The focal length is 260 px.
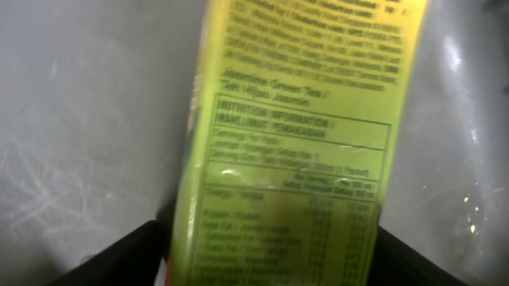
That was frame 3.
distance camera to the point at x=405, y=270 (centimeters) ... 6
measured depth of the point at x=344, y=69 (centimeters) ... 6
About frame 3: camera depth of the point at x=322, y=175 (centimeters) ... 6
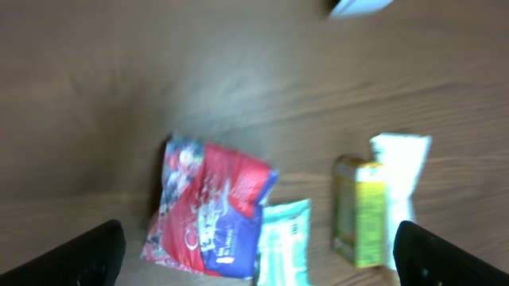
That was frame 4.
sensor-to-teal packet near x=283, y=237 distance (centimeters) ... 33
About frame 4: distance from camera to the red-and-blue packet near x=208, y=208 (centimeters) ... 25
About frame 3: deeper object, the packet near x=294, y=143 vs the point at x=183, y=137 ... point at x=183, y=137
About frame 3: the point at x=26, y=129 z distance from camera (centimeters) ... 8
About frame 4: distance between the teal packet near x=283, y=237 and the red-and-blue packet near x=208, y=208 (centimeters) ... 12
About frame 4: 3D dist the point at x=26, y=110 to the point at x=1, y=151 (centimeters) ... 5
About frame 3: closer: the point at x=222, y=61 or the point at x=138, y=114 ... point at x=222, y=61
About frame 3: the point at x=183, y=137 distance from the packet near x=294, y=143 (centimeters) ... 5
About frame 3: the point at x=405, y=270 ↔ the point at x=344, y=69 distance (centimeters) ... 5
